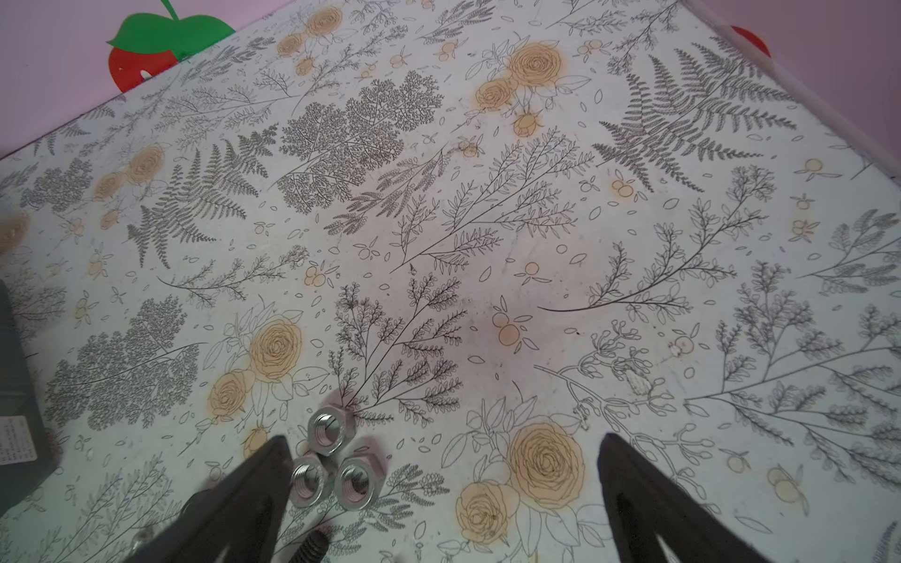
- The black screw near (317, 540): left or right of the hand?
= left
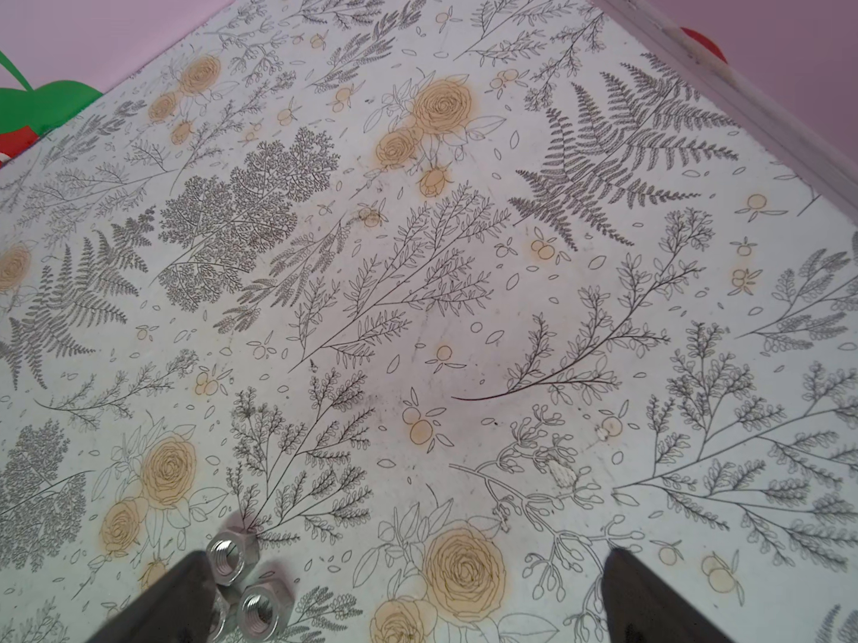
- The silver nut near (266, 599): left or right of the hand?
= left
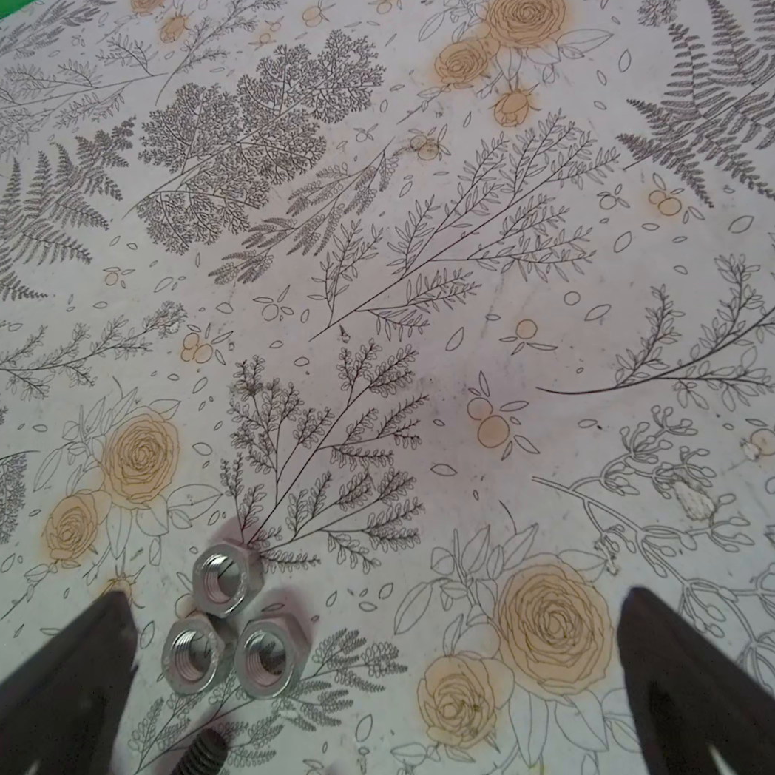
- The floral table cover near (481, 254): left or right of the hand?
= right
